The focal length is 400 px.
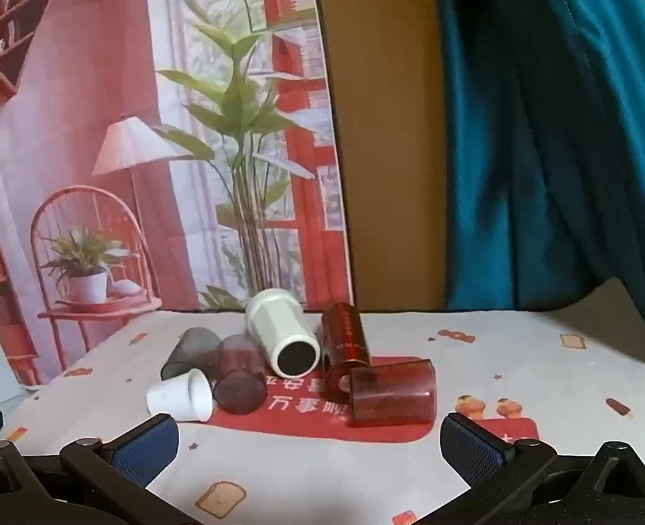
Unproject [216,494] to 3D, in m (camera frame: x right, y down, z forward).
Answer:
(-0.103, 0.220, 0.333)

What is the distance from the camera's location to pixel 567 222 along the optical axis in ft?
1.702

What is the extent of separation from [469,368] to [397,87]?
18.98 inches

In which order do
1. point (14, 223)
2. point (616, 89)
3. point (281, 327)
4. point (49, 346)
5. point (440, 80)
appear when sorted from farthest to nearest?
1. point (49, 346)
2. point (14, 223)
3. point (440, 80)
4. point (281, 327)
5. point (616, 89)

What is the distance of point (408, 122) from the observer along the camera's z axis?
0.669 metres

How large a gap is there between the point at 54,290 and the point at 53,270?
2.50 inches

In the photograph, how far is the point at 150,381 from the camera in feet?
1.798

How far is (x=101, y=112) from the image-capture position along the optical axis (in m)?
0.831

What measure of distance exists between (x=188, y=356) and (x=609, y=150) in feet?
1.914

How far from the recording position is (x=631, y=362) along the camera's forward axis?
1.416 feet

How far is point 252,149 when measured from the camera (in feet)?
2.810

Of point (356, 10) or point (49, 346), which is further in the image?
point (49, 346)

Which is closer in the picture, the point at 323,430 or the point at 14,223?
the point at 323,430

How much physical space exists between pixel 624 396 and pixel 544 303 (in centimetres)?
25.6

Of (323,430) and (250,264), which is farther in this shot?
(250,264)

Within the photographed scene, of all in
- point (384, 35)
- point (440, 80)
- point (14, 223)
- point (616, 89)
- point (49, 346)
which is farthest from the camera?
point (49, 346)

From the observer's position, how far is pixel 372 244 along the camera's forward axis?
2.758 ft

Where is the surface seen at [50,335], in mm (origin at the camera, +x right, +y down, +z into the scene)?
(-842, 197, 1036)

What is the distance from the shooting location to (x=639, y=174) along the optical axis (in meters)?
0.350

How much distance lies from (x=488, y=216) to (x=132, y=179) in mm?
777

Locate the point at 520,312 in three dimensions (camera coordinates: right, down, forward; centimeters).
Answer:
(33.5, 7.6, 62.2)

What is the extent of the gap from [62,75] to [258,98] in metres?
0.537

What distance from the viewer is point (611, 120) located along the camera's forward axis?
0.355 m
